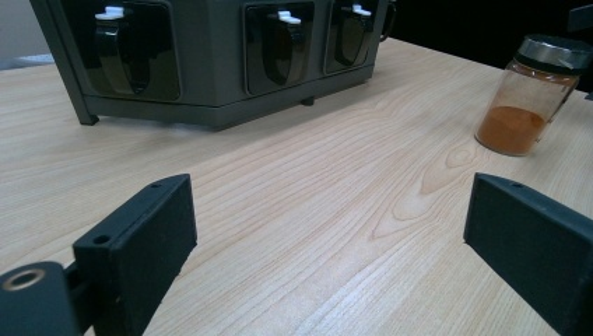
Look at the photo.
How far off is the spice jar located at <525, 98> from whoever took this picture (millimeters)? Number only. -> 280
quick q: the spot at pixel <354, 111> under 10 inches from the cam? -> no
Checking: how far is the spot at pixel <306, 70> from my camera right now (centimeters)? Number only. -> 34.8
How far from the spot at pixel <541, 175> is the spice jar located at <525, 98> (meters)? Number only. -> 0.077
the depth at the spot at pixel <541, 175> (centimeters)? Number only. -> 29.1
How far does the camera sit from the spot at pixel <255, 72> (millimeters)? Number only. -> 297
